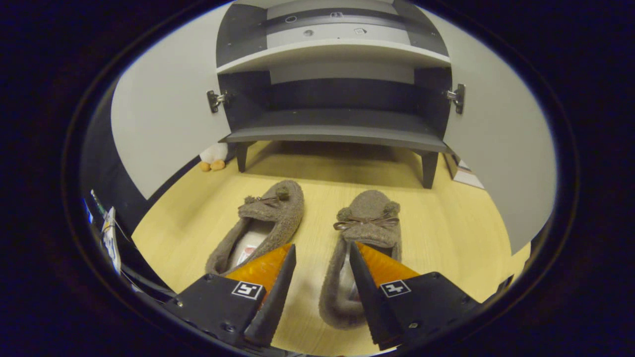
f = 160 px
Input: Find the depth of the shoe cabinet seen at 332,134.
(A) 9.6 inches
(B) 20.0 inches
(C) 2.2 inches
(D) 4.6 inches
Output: A
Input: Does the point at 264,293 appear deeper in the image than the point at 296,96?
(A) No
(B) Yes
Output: A
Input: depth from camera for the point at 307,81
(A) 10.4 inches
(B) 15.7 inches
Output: B
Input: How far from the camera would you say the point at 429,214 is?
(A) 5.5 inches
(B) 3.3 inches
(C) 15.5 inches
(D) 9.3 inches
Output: D
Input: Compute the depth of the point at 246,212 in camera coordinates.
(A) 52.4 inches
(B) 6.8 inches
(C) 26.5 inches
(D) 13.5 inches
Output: B
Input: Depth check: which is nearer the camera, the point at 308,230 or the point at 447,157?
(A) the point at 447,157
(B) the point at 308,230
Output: B
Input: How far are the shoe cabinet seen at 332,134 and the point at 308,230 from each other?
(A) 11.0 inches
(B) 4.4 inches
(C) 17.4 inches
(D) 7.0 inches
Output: D
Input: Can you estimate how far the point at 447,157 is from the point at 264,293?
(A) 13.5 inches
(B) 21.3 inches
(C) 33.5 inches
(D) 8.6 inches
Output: B
